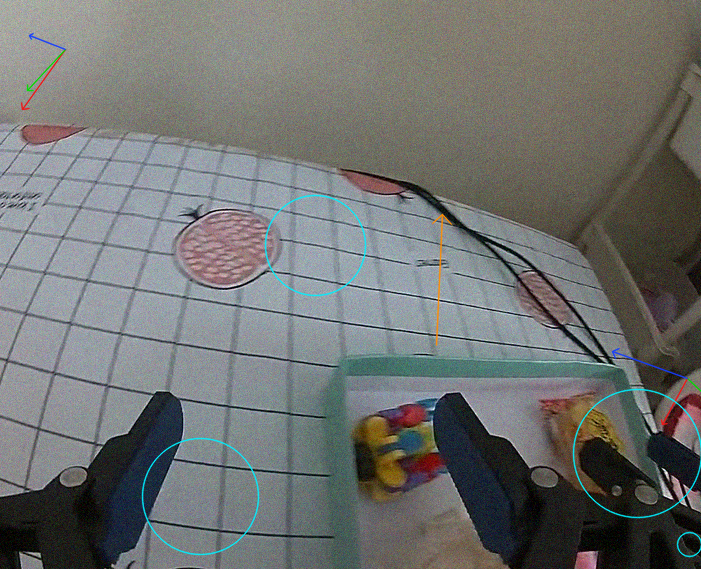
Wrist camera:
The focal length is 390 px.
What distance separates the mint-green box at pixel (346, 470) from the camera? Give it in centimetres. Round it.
Around 14 cm.
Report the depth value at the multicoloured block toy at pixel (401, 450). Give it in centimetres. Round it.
Around 14 cm.
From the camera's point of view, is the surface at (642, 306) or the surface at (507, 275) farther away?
The surface at (642, 306).
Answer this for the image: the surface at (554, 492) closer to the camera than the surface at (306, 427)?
Yes.
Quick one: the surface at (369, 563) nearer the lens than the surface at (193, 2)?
Yes.
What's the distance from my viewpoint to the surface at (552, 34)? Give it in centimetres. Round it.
Around 30 cm.
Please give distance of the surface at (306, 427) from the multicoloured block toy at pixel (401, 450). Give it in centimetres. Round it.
Around 5 cm.
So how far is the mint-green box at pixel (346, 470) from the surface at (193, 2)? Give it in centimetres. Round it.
Around 38 cm.
